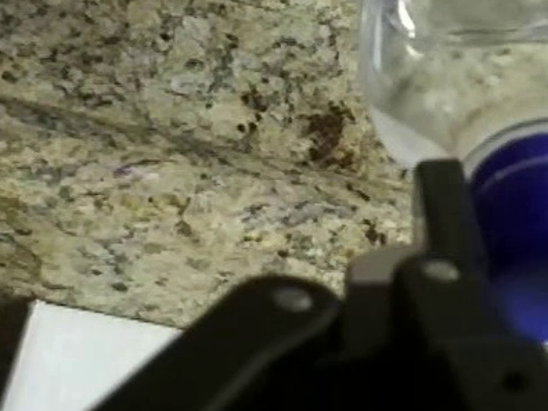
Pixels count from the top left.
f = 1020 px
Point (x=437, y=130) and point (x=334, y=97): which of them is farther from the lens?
point (x=334, y=97)

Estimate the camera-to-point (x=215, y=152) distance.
0.367 meters

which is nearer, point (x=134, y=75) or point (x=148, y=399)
point (x=148, y=399)

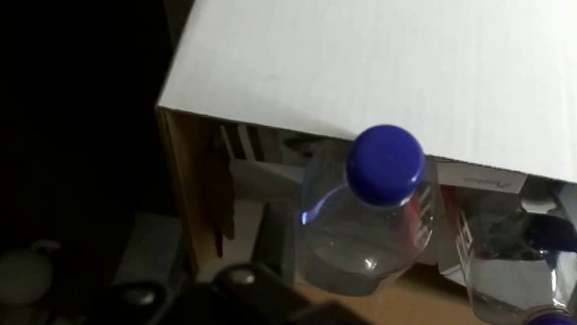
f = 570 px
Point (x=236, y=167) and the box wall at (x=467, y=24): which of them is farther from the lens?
point (x=236, y=167)

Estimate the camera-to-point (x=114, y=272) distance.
3.168 meters

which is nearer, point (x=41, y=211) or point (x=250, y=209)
point (x=250, y=209)

